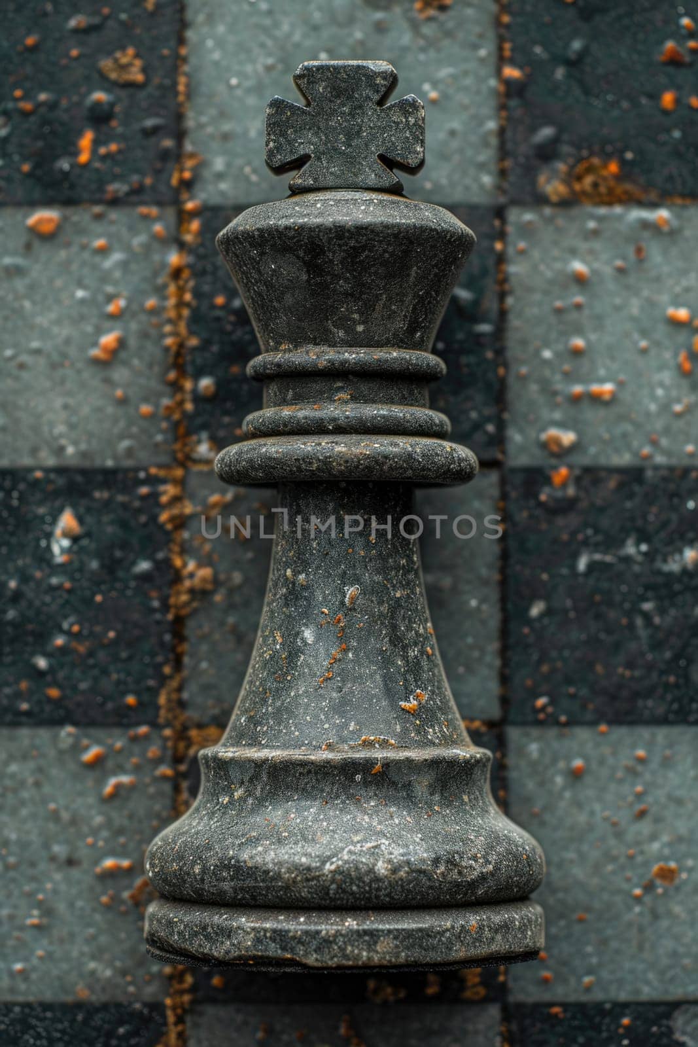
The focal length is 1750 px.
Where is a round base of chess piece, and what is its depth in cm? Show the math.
Location: (343, 937)
Opposite edges: (146, 937), (541, 937)
Size in pixels = 541 - 146 = 395 px
Actual size: about 4.0 cm
Distance from the camera = focal length * actual size / size in pixels = 1750 * 4.0 / 395 = 17.7 cm
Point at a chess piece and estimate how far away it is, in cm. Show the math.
Location: (347, 589)
Opposite edges: (347, 62), (347, 966)
Size in pixels = 966 - 62 = 904 px
Actual size: about 9.7 cm
Distance from the camera = focal length * actual size / size in pixels = 1750 * 9.7 / 904 = 18.8 cm
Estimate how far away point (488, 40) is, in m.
0.219
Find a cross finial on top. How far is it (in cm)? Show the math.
Location: (345, 129)
Opposite edges: (267, 133), (422, 125)
Size in pixels = sqrt((422 - 267)^2 + (133 - 125)^2) = 155 px
Actual size: about 1.7 cm
Distance from the camera = focal length * actual size / size in pixels = 1750 * 1.7 / 155 = 19.2 cm
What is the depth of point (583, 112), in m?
0.219
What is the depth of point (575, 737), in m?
0.214
